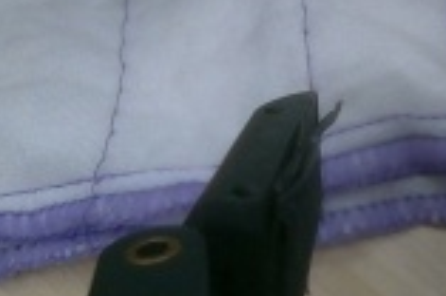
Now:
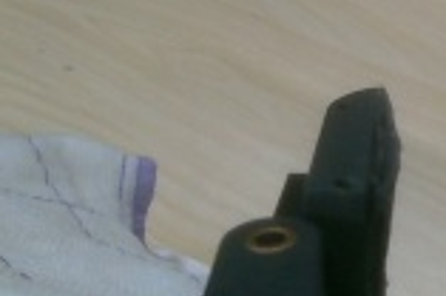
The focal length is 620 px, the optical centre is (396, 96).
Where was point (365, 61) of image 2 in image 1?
out of view
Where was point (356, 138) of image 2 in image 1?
on the gripper
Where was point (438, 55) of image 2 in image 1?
out of view
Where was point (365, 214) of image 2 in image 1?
on the gripper
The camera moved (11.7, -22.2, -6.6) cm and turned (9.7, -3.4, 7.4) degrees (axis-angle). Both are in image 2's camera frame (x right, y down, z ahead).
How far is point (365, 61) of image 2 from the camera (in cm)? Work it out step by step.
Match in image 1: out of view, so can't triangulate
Depth by eye ≈ 35.4 cm
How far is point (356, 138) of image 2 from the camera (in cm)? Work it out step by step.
Match in image 1: it moves with the camera, so can't triangulate
Depth by eye ≈ 8.6 cm
